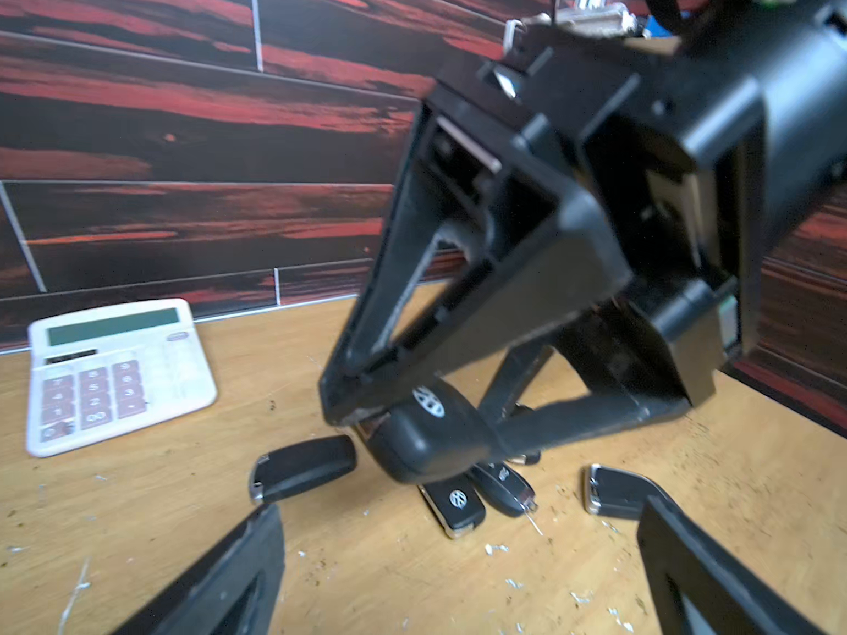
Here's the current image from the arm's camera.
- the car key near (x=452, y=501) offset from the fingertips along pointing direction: 0.121 meters.
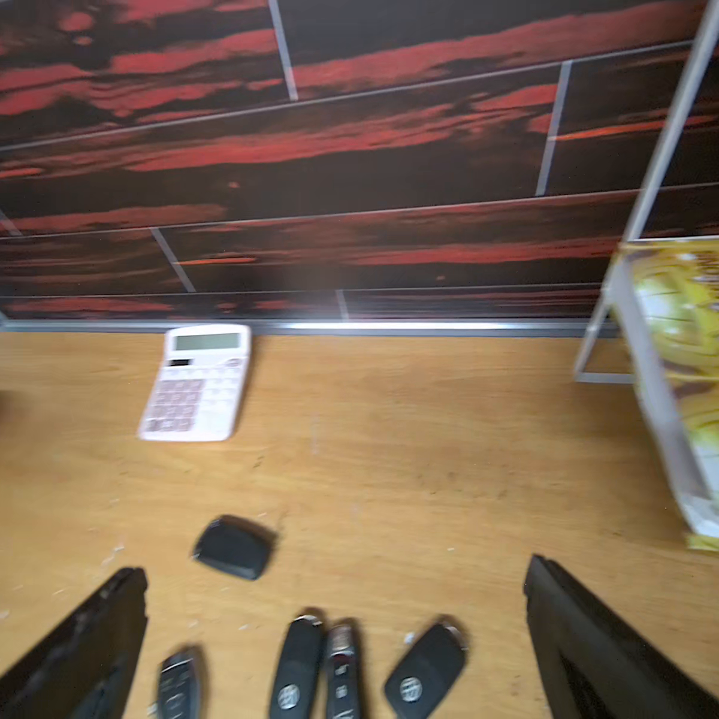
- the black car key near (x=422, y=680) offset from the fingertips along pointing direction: 0.097 meters.
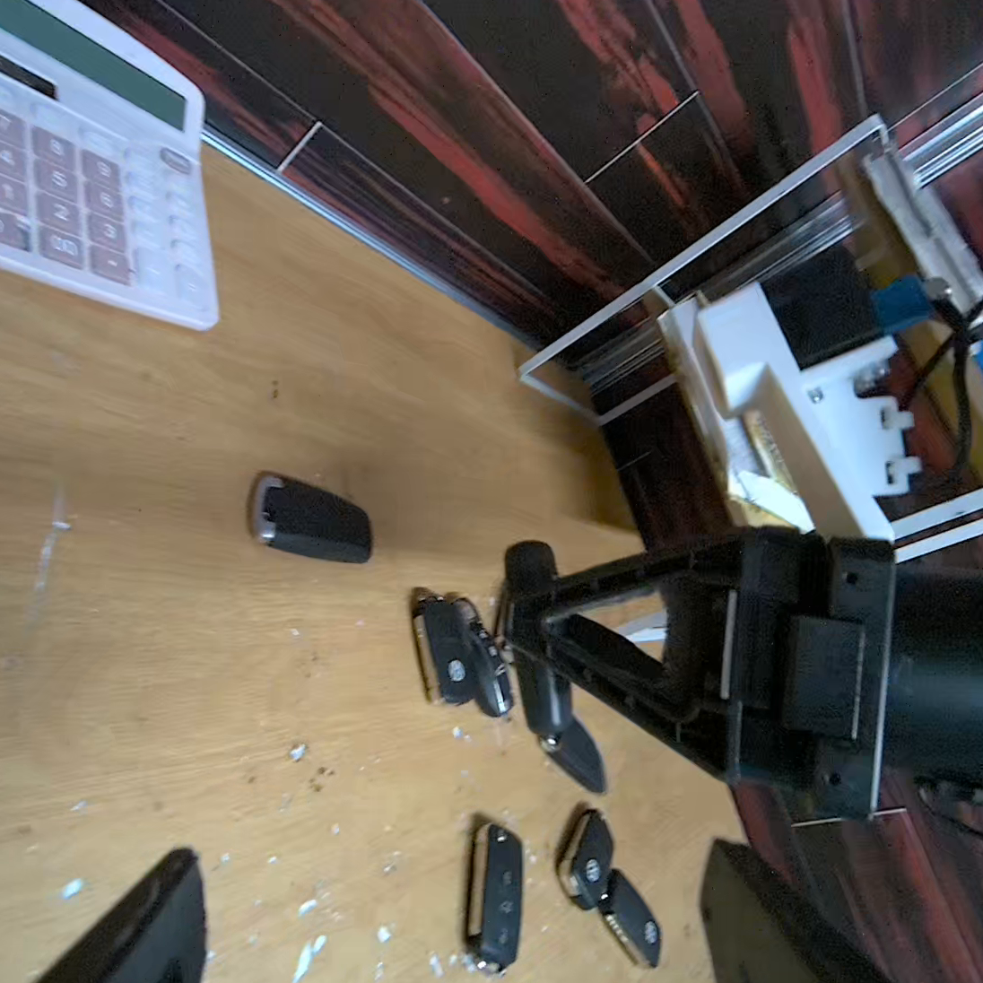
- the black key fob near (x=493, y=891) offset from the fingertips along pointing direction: 0.153 meters.
